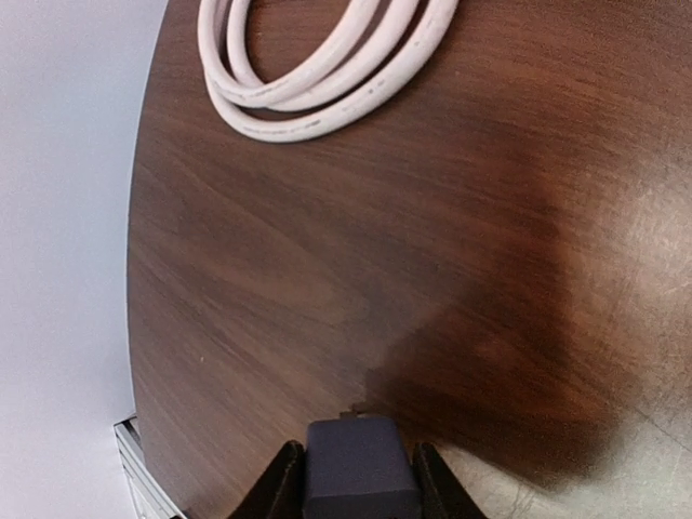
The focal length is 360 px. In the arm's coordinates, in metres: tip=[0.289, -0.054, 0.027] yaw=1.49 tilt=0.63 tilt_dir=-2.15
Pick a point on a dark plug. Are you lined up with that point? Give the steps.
Dark plug: at (358, 476)
Where the gripper would land if lowered straight down: (395, 425)
Error right in the picture ≈ 0.008 m (measured in the arm's xy plane; from this camera angle, the point appears left of the landing spot)
Error up in the picture ≈ 0.007 m (measured in the arm's xy plane; from this camera angle, the point appears below the landing spot)
Picture right, in the arm's axes = (cos(yaw), sin(yaw)) = (cos(1.49), sin(1.49)) = (0.081, 0.997)
Picture up, in the arm's axes = (-sin(yaw), cos(yaw)) = (-0.997, 0.081)
Move = error right · picture right + error up · picture up = 0.008 · (0.081, 0.997) + 0.007 · (-0.997, 0.081) = (-0.006, 0.009) m
New position = tip + move = (0.289, -0.054) + (-0.006, 0.009) = (0.283, -0.045) m
Distance to move = √((-0.006)² + 0.009²) = 0.011 m
Lined up (within 0.02 m)? 0.011 < 0.02, so yes
